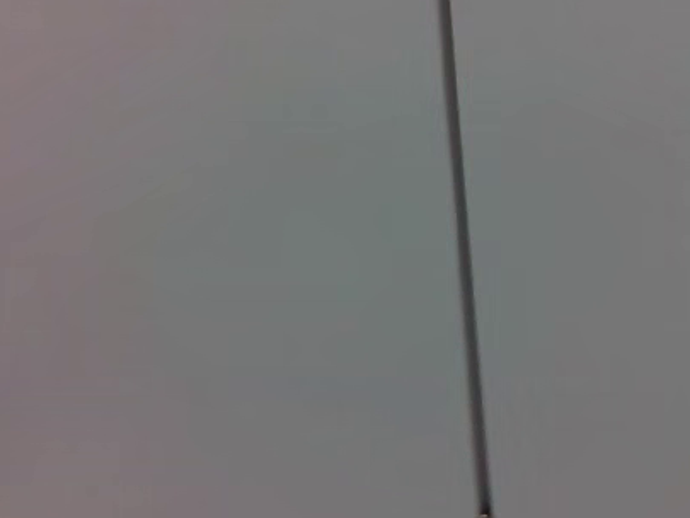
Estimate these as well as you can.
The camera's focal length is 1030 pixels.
range to the surface at (63, 225)	0.390 metres
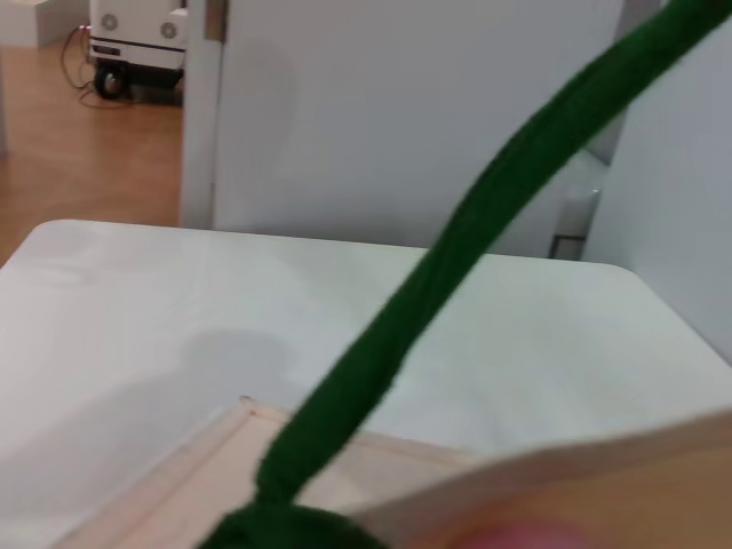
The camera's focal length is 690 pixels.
range to the surface at (540, 429)	0.472 metres
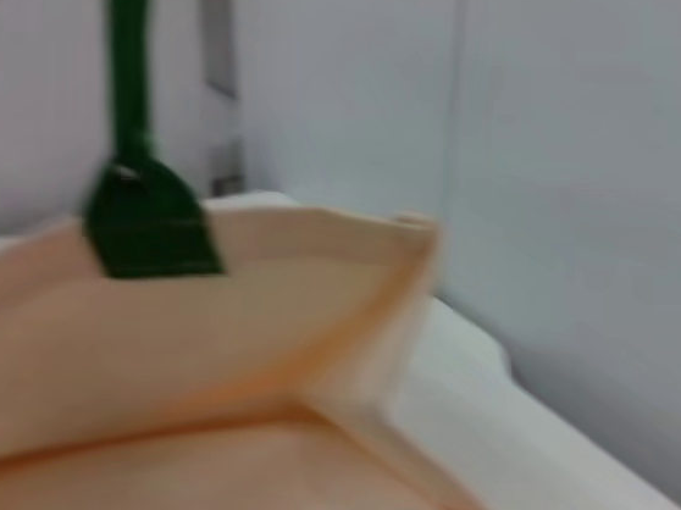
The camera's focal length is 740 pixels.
range to the surface at (541, 297)	0.496 metres
